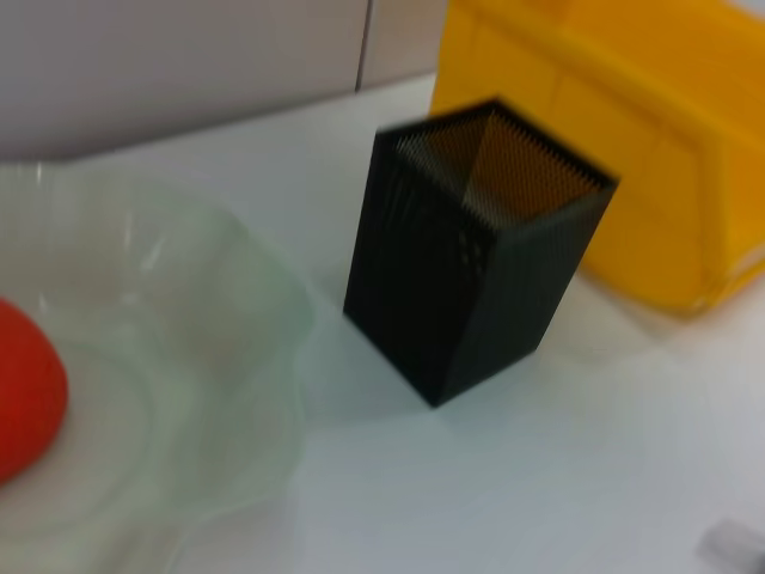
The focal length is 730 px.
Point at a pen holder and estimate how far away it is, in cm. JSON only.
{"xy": [472, 269], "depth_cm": 27.3}
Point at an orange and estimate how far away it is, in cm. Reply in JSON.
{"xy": [24, 388], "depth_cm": 25.0}
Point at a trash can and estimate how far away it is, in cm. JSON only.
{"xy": [622, 133], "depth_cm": 35.6}
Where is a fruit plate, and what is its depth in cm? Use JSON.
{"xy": [181, 396], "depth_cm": 31.2}
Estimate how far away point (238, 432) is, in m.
0.281
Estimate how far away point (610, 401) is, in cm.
35.3
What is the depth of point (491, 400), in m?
0.342
